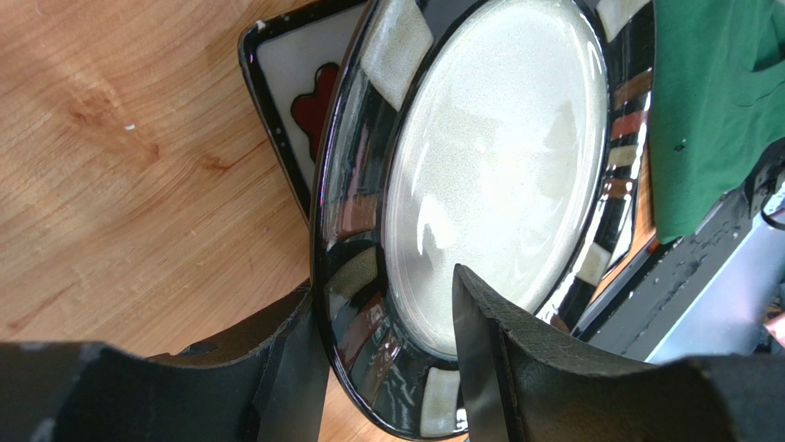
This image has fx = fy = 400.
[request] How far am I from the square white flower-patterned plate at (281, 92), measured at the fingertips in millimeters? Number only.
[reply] 75
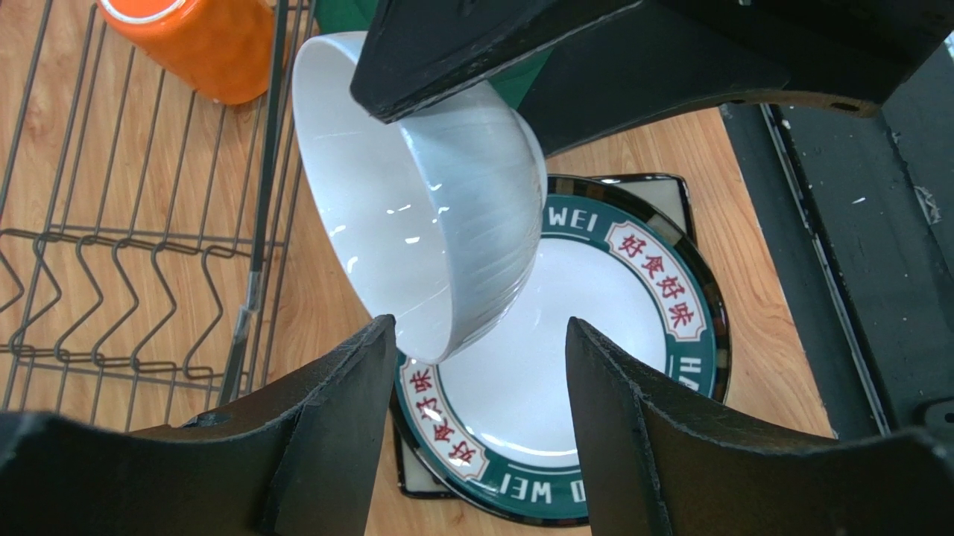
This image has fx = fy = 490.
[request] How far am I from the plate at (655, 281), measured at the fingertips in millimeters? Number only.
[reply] 195
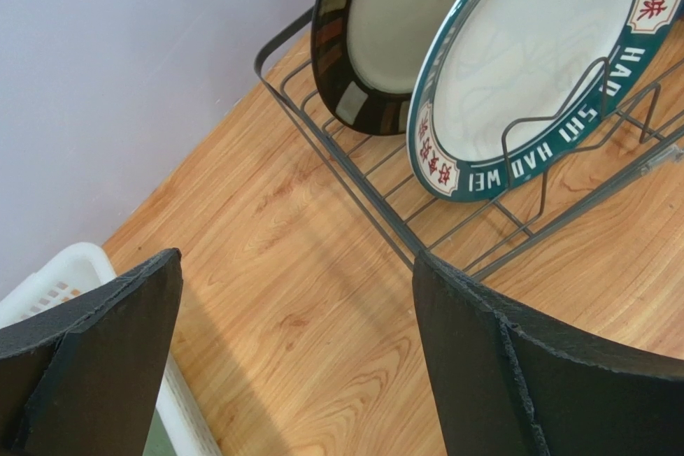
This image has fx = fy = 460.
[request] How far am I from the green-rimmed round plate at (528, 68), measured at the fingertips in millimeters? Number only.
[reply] 220
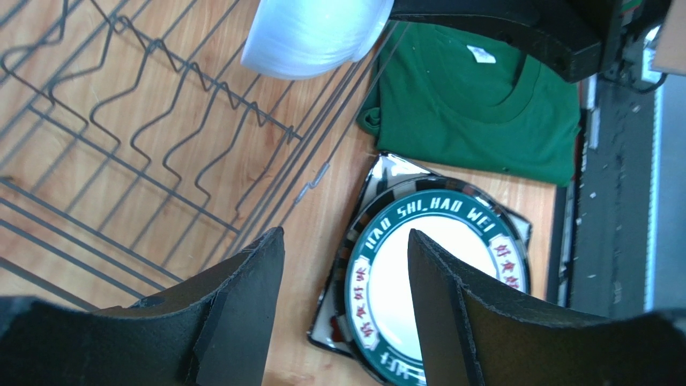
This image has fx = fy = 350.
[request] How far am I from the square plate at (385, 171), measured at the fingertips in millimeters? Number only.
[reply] 232
